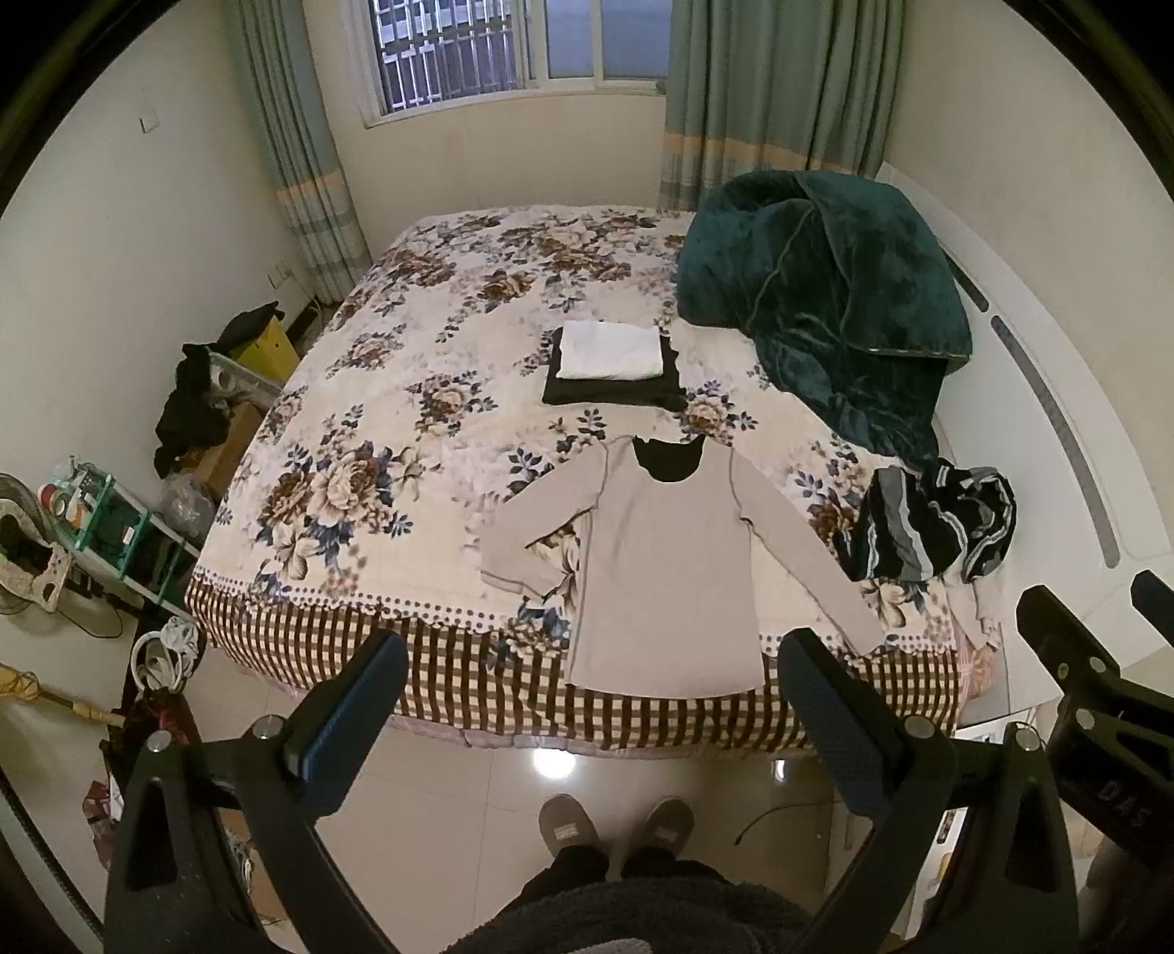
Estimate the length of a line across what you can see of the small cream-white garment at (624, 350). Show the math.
Actual size ~ 19.4 cm
Opposite edges: (560, 349), (661, 351)
Apparent size = sqrt((661 - 560)**2 + (351 - 349)**2) = 101 px
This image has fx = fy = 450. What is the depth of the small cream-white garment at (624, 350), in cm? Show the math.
Depth = focal length * actual size / apparent size = 450 * 19.4 / 101 = 86.4 cm
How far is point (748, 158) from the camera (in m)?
1.19
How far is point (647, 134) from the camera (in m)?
1.24
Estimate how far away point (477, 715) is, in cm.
62.8
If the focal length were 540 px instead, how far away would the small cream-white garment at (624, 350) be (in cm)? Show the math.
Depth = focal length * actual size / apparent size = 540 * 19.4 / 101 = 103.7 cm
